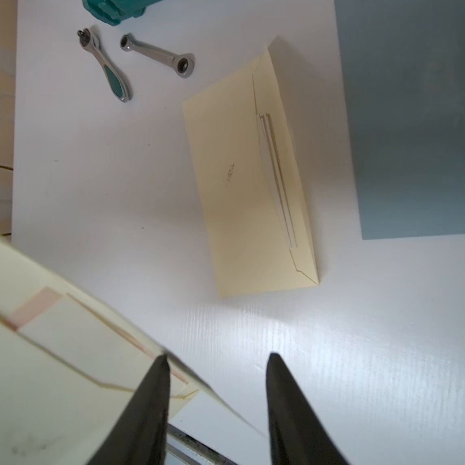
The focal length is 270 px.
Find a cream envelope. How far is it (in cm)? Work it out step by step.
Pixel: (253, 201)
Edge pixels: (228, 76), (269, 291)
Apparent span = sqrt((269 - 228)^2 + (291 - 76)^2) = 219 px
Physical span: about 21.7 cm
Distance from the camera = focal length * physical span / apparent span = 270 * 21.7 / 219 = 26.8 cm
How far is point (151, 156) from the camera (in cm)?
35.7
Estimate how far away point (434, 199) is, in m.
0.204
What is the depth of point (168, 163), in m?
0.342
